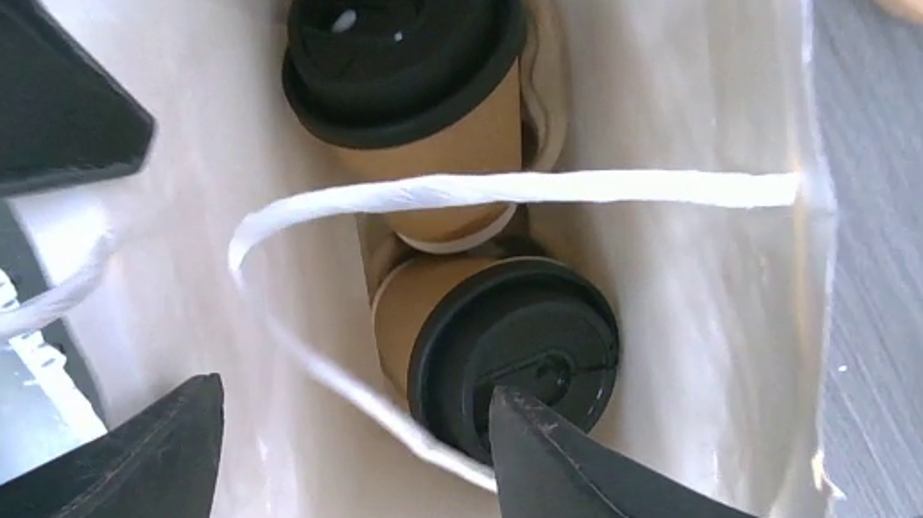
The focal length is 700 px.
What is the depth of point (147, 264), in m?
0.148
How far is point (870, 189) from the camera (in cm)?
33.9
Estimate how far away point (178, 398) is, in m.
0.126
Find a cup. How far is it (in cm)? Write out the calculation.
Pixel: (409, 27)
Edge pixels: (285, 57), (517, 57)
Size in pixels = 517 − 285 = 232 px
Physical size ≈ 7.6 cm
Depth = focal length × physical size ÷ size in pixels = 700 × 7.6 ÷ 232 = 22.9 cm
